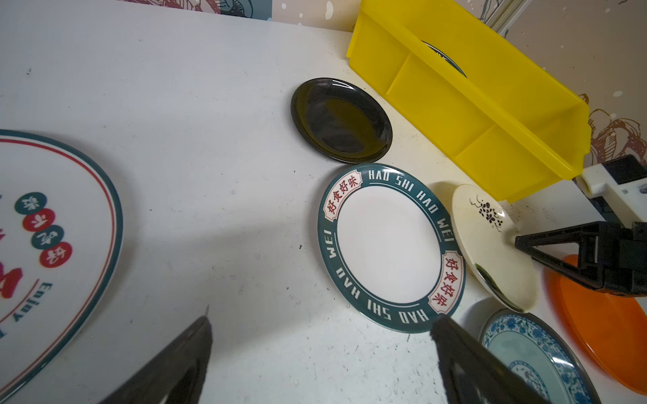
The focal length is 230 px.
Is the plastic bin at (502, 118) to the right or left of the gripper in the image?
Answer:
right
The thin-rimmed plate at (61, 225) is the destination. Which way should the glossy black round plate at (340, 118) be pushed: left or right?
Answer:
left
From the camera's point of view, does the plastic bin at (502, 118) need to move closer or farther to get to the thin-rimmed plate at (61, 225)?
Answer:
closer
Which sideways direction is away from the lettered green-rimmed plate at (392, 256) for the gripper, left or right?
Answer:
left
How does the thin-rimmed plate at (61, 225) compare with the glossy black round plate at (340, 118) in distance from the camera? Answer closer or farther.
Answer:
closer
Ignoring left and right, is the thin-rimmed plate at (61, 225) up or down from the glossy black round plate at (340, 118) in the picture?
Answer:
down
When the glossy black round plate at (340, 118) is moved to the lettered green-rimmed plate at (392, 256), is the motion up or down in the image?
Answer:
down
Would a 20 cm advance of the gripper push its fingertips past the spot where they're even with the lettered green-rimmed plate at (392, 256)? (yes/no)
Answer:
yes
